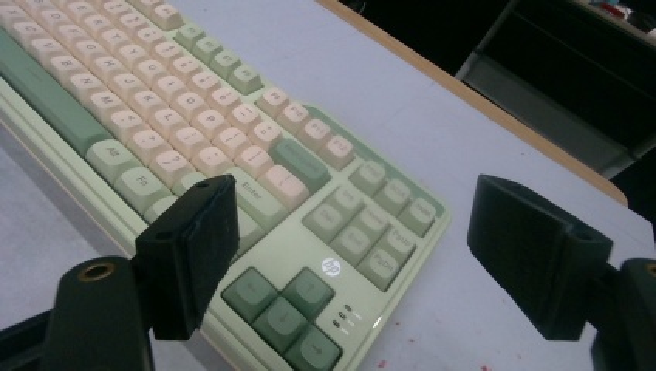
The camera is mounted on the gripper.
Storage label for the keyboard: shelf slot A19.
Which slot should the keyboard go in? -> Slot A19
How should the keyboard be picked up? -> Grip it gently by the edges of its frame, avoiding pressure on the keys.
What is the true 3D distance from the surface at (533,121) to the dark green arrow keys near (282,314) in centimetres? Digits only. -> 168.6
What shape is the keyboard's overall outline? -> Rectangular with rounded corners
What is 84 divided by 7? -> 84 divided by 7 is 12.
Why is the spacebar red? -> The spacebar isn't red; it's green.
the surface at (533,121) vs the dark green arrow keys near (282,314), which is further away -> surface at (533,121)
